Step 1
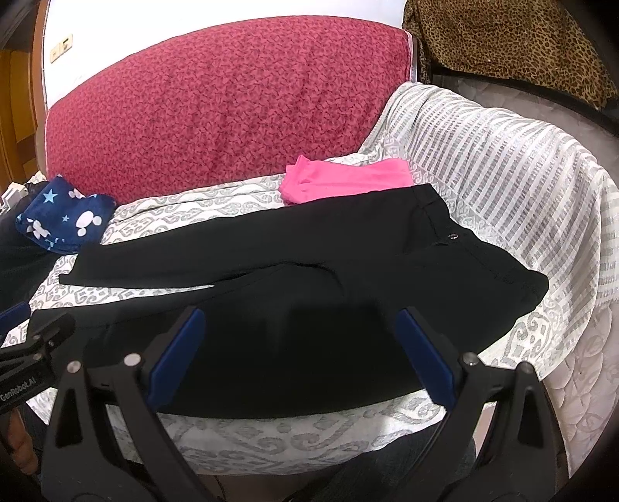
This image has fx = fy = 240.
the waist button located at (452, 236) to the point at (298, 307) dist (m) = 0.286
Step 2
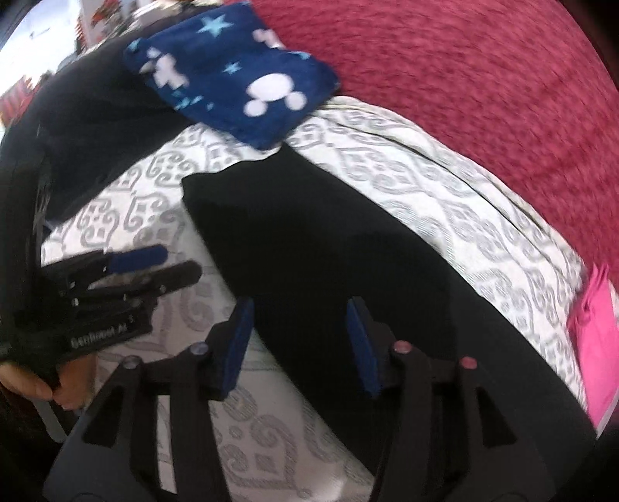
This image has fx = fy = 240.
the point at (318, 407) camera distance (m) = 0.143
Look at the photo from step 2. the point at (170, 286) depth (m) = 0.141
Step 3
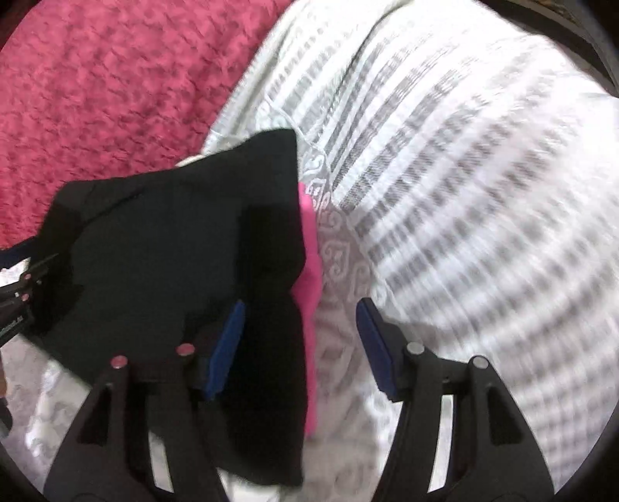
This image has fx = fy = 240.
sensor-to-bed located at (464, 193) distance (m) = 0.097
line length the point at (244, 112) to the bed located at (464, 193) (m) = 0.222
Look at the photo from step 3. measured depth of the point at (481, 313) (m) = 0.094
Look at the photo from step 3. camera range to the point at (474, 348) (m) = 0.096
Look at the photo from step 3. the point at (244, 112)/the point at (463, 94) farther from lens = point at (244, 112)
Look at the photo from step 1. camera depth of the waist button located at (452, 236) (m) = 0.348
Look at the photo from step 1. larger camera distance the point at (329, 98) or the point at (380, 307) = point at (329, 98)
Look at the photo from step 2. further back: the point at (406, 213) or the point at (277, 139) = point at (277, 139)
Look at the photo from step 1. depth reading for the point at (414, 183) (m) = 0.519
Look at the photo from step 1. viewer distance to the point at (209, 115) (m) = 0.492
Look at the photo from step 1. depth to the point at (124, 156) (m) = 0.496
